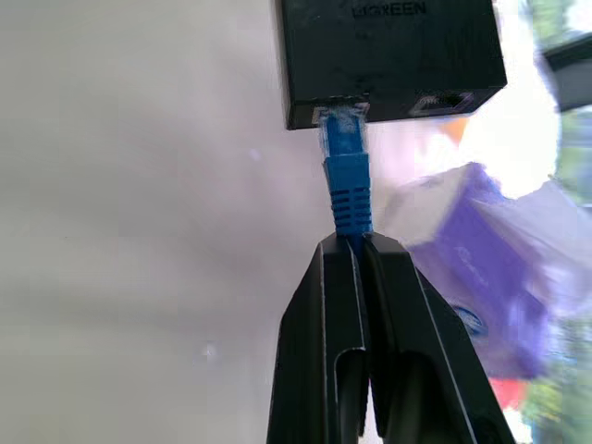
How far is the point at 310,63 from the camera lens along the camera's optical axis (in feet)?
0.28

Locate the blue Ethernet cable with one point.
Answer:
(347, 190)

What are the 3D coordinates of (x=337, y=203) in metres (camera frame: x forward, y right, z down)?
(0.088, 0.011, -0.004)

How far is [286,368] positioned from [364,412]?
0.02 metres

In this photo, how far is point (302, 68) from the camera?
0.08 metres

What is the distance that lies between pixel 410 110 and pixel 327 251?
0.145 ft

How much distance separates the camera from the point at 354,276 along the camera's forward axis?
7.2 centimetres

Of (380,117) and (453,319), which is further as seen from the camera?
(380,117)

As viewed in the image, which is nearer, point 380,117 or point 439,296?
point 439,296

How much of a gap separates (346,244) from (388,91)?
3.7 cm

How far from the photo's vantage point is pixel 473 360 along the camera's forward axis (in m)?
0.06

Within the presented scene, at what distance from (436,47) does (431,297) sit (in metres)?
0.06

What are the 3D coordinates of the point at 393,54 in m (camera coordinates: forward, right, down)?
(0.086, 0.024, -0.040)

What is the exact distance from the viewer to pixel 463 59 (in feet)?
0.28

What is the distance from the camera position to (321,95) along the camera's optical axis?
0.08 metres

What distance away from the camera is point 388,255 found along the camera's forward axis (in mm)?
77

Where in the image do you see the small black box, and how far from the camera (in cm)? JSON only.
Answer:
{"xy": [388, 55], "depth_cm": 8.6}

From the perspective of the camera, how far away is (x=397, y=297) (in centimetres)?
6.5

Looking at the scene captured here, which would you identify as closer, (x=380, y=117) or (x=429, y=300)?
(x=429, y=300)
